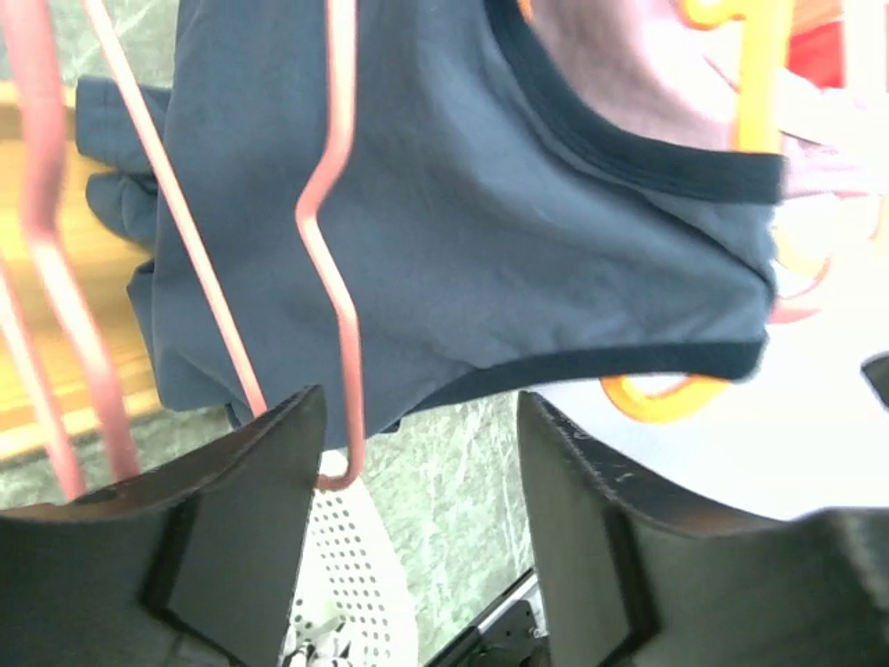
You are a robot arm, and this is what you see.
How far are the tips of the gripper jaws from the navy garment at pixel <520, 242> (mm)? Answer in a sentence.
From the fingertips, the distance to the navy garment at pixel <520, 242> comes to 99 mm.
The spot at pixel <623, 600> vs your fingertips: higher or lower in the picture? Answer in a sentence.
In the picture, the spot at pixel <623, 600> appears lower than the fingertips.
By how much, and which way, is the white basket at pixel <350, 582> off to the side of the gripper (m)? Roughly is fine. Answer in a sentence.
The sideways correction needed to align the end effector with the white basket at pixel <350, 582> is 0.07 m to the left.
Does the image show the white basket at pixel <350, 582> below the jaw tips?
Yes.
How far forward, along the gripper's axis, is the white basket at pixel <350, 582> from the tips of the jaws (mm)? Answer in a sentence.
The fingertips would draw level with the white basket at pixel <350, 582> after a forward move of 46 mm.
